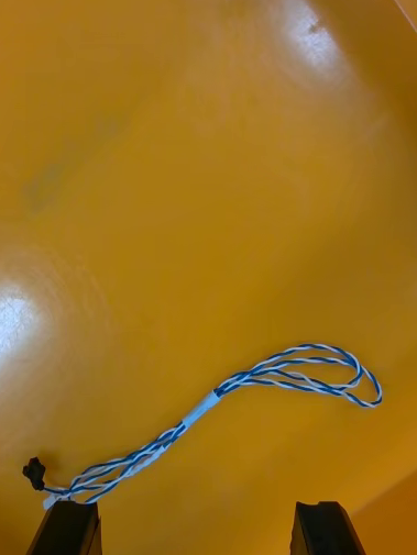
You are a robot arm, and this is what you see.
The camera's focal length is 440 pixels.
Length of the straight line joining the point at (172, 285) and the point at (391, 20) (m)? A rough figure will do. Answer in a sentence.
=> distance from the point at (172, 285) to the point at (391, 20) is roughly 0.12 m
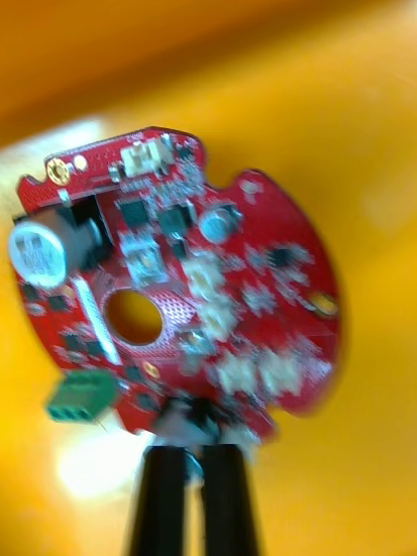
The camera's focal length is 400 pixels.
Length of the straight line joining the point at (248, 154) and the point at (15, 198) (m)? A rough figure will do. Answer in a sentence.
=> distance from the point at (248, 154) to the point at (15, 198) is roughly 0.07 m
